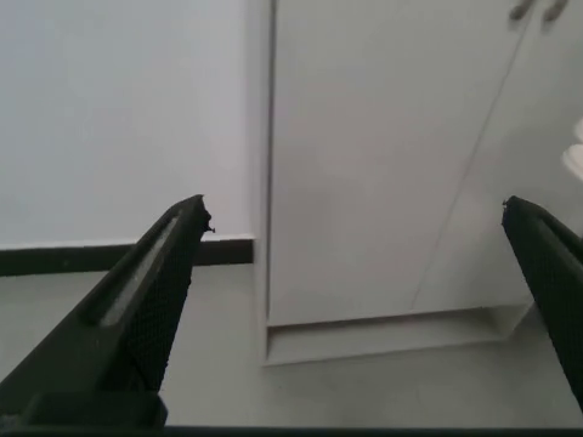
Which of point (471, 372) and the cabinet at pixel (375, 182) is at the front, depth-wise?
=> cabinet at pixel (375, 182)
Point (556, 393) or point (242, 20), which one's closer?
=> point (242, 20)
Give me the direct distance from point (277, 44) to the cabinet at pixel (375, 182). (in centimeters)
=> 21.1
Give me the depth of point (277, 44). (in centimeters)
=> 37.7
